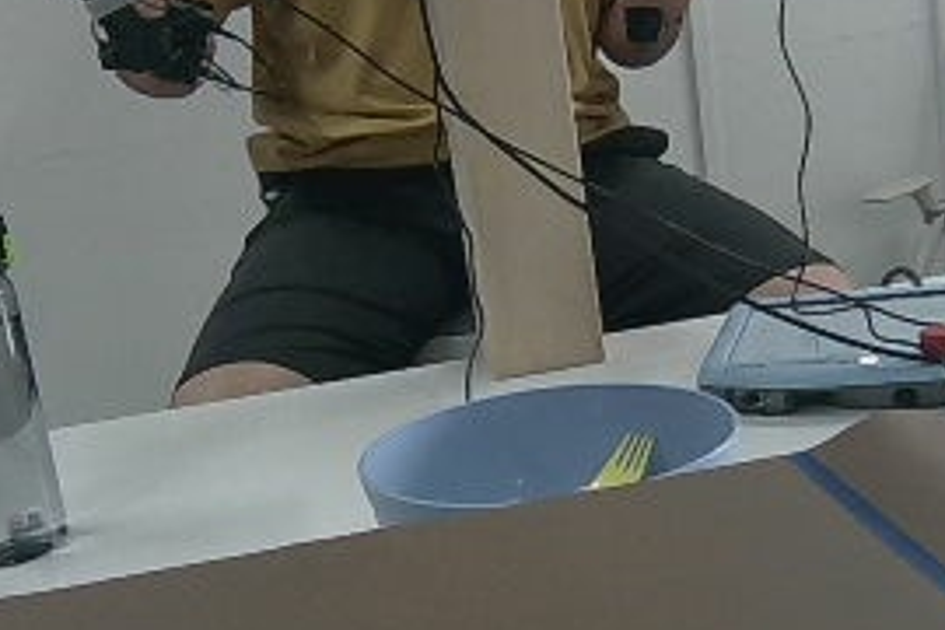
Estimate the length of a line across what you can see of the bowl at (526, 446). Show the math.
Actual span ≈ 19.6 cm
Edge pixels: (360, 478), (728, 406)
Span in the image = sqrt((728 - 360)^2 + (478 - 406)^2) = 375 px
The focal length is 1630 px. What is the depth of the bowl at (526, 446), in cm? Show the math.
Depth = focal length * actual span / span in the image = 1630 * 19.6 / 375 = 85.2 cm
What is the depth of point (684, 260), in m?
1.535
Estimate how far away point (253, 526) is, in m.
1.056
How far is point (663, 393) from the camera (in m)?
0.901
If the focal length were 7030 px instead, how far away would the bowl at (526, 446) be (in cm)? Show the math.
Depth = focal length * actual span / span in the image = 7030 * 19.6 / 375 = 367.4 cm
